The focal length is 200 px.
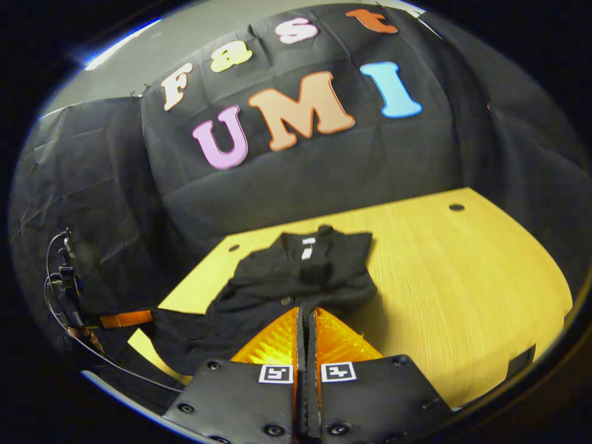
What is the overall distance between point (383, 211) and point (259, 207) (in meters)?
0.541

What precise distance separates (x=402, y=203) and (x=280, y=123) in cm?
60.2

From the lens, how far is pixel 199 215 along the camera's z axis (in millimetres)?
1038

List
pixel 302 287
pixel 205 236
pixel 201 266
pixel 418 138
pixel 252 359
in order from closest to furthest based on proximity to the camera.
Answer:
pixel 252 359, pixel 302 287, pixel 418 138, pixel 201 266, pixel 205 236

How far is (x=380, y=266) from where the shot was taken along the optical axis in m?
0.434

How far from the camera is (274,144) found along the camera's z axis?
2.587ft

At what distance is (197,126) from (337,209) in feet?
2.641

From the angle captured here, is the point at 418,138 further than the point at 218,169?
No

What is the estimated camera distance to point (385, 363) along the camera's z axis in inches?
2.27

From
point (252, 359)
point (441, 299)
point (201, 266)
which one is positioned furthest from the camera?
point (201, 266)

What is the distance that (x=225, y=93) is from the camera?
70.6 cm

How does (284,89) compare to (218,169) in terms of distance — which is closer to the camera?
(284,89)

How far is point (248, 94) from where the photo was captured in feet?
2.277

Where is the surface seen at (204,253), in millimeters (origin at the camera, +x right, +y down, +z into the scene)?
(-571, 207, 1162)

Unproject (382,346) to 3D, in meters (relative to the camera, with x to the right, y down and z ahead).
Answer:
(0.132, 0.212, 0.233)

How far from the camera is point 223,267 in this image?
68.9cm

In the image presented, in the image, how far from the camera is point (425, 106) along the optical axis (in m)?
0.541

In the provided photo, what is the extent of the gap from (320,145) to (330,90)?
10.59 inches

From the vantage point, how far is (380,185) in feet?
2.462

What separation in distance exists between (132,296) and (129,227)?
434 mm

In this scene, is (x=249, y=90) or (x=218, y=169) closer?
(x=249, y=90)

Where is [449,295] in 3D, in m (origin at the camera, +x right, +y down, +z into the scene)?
(0.277, 0.141, 0.264)

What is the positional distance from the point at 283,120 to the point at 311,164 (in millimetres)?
240
